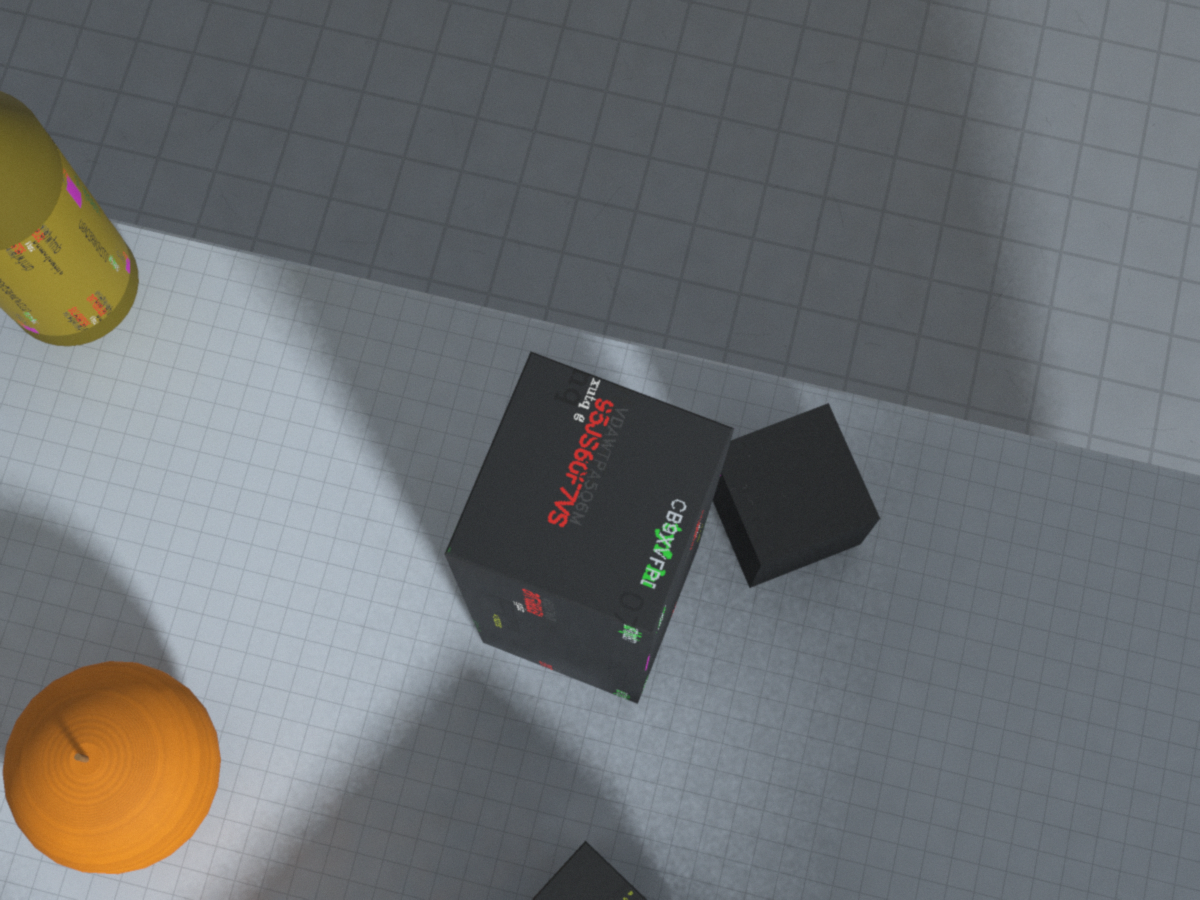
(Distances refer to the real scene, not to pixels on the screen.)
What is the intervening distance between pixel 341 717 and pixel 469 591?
0.149 m

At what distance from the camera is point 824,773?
697 millimetres

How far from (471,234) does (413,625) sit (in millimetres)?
806

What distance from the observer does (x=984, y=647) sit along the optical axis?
710 mm

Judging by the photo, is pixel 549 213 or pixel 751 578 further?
pixel 549 213

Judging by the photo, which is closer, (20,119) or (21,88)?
(20,119)

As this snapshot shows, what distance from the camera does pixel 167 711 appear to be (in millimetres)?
640

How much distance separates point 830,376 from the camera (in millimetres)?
1442

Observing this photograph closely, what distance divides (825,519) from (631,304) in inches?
31.63

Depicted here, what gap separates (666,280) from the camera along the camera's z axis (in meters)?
1.464

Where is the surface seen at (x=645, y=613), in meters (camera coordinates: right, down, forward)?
(0.014, 0.050, 0.521)

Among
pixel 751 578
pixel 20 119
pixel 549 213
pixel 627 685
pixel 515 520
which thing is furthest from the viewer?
pixel 549 213

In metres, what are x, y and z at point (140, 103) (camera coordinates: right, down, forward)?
(-0.408, -0.308, 1.504)

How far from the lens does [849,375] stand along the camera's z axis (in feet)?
4.732

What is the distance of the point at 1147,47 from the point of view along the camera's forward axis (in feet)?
4.994

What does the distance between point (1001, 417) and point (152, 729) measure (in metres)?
0.957

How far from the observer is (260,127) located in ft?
4.917
